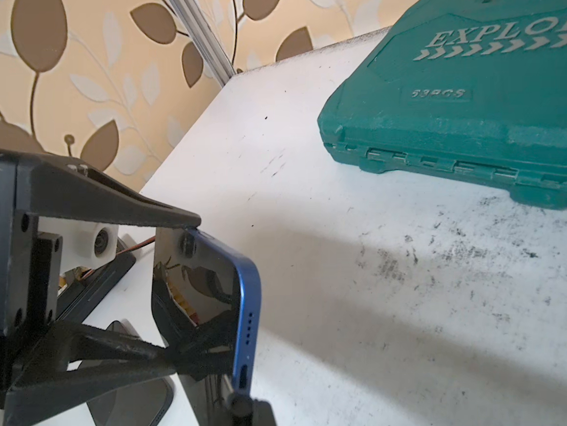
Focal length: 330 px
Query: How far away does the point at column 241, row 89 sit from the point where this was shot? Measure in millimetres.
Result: about 662 millimetres
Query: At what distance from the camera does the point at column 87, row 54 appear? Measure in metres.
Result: about 0.574 metres
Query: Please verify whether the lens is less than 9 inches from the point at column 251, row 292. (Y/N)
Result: Y
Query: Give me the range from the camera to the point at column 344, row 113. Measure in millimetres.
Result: about 316 millimetres
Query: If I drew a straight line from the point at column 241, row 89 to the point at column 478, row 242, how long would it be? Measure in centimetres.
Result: about 53.2 centimetres
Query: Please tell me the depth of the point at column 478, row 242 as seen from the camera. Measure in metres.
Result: about 0.243 metres
